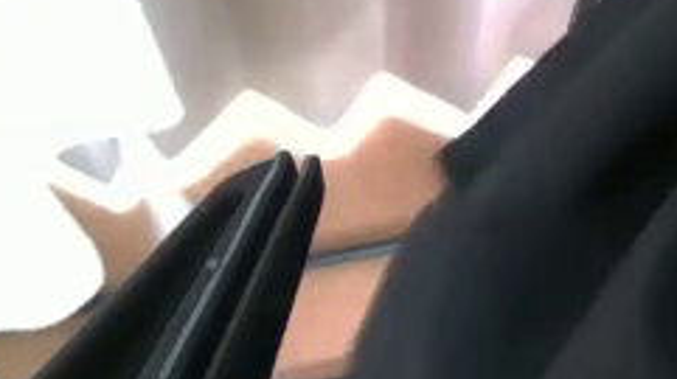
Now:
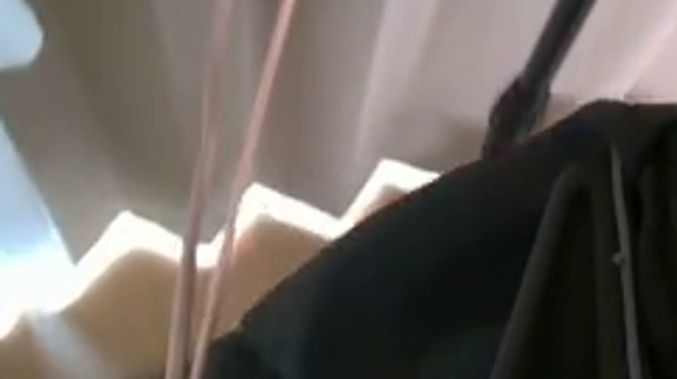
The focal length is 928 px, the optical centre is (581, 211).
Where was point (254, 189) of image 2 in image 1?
[381, 77]
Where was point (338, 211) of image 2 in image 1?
[467, 106]
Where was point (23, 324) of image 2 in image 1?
[143, 206]
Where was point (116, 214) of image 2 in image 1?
[241, 91]
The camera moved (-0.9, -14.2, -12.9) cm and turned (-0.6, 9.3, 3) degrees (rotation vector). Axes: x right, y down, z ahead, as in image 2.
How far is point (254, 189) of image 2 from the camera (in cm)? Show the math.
Match in image 1: (381, 77)
Lens distortion: small
Corrected for the turn = (381, 77) rotated by (0.6, -9.3, -3) degrees = (208, 75)
Shift in y = 75 − 189 = -114 px
Pixels from centre = 75 − 211 = -136 px
Depth = (focal length × move down − pixels from centre × move ahead) / shift = (928 × (-14.2) − (-136) × (-12.9)) / (-114) = (-13177.6 − 1754.4) / (-114) = -14932 / (-114) = 131.0 cm
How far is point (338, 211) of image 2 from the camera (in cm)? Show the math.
Match in image 1: (467, 106)
Lens distortion: small
Corrected for the turn = (467, 106) rotated by (0.6, -9.3, -3) degrees = (304, 103)
Shift in y = 103 − 211 = -108 px
Pixels from centre = 103 − 211 = -108 px
Depth = (focal length × move down − pixels from centre × move ahead) / shift = (928 × (-14.2) − (-108) × (-12.9)) / (-108) = (-13177.6 − 1393.2) / (-108) = -14570.8 / (-108) = 134.9 cm
